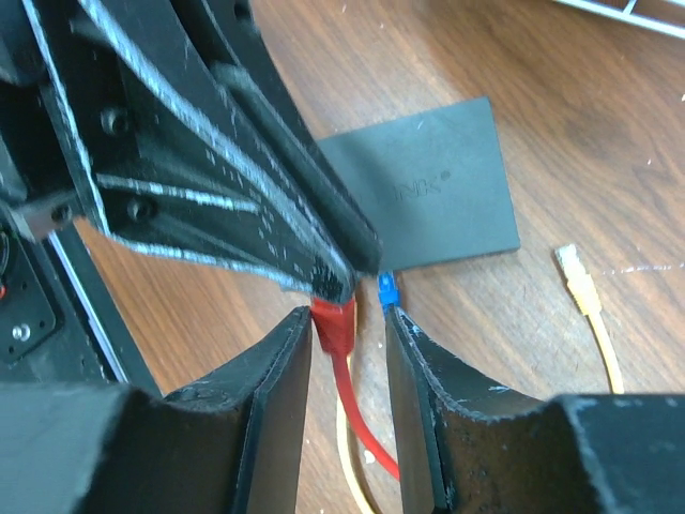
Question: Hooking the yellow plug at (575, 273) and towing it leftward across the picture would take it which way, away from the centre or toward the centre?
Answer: Toward the centre

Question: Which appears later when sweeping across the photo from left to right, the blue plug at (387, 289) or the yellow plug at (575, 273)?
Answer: The yellow plug

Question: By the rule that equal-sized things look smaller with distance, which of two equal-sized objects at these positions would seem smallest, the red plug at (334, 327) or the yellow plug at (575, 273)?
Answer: The yellow plug

